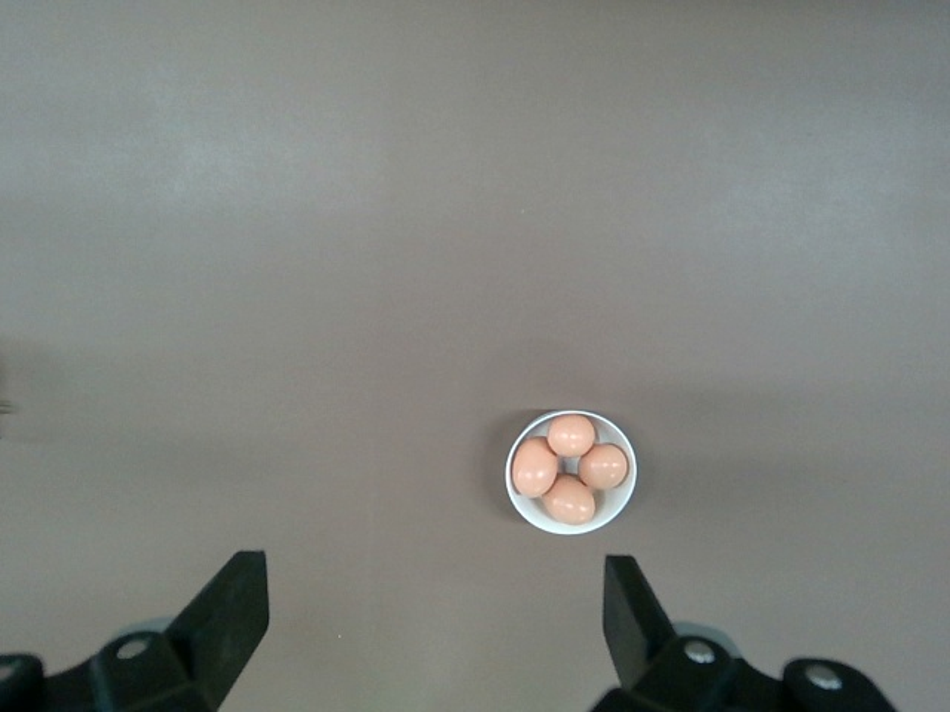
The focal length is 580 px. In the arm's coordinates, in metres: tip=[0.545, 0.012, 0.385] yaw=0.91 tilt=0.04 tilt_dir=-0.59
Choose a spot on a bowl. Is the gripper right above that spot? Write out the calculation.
Bowl: pixel (572, 470)
Going straight down, the gripper lands at: (461, 357)
Gap right in the picture ≈ 0.103 m
Gap up in the picture ≈ -0.106 m
Picture right, in the arm's axes = (cos(yaw), sin(yaw)) = (cos(0.91), sin(0.91)) = (0.614, 0.790)
Picture up, in the arm's axes = (-sin(yaw), cos(yaw)) = (-0.790, 0.614)
Move = gap right · picture right + gap up · picture up = 0.103 · (0.614, 0.790) + (-0.106) · (-0.790, 0.614) = (0.147, 0.016) m
New position = tip + move = (0.545, 0.012) + (0.147, 0.016) = (0.692, 0.028) m
Length of the move = √(0.147² + 0.016²) = 0.148 m
Lined up (within 0.02 m)? 0.148 ≥ 0.02, so no
